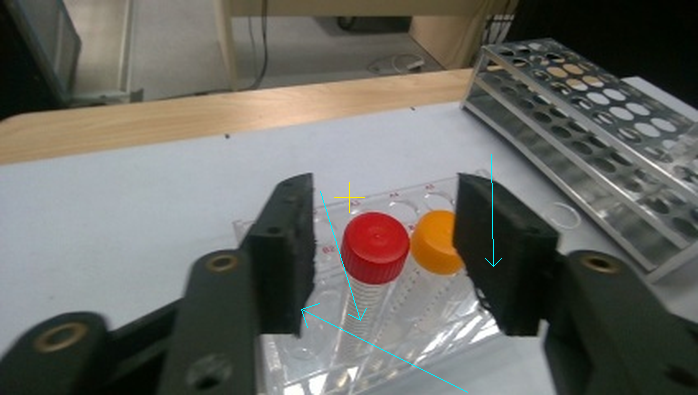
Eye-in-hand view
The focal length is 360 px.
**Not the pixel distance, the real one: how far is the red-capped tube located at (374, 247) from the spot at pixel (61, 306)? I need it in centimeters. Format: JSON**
{"result_cm": 20.7}

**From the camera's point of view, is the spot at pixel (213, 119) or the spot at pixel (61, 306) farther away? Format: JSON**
{"result": "spot at pixel (213, 119)"}

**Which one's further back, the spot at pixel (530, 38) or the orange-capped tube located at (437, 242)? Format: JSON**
{"result": "spot at pixel (530, 38)"}

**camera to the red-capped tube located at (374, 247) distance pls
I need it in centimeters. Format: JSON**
{"result_cm": 10.6}

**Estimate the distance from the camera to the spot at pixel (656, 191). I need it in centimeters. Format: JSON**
{"result_cm": 26.2}

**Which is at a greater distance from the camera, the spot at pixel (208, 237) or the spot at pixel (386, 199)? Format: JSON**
{"result": "spot at pixel (208, 237)"}

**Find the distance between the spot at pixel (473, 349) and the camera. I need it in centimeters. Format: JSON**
{"result_cm": 21.9}

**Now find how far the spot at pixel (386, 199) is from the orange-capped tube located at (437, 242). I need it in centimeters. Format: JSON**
{"result_cm": 8.5}

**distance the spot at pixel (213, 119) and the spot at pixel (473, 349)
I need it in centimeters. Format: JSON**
{"result_cm": 32.2}

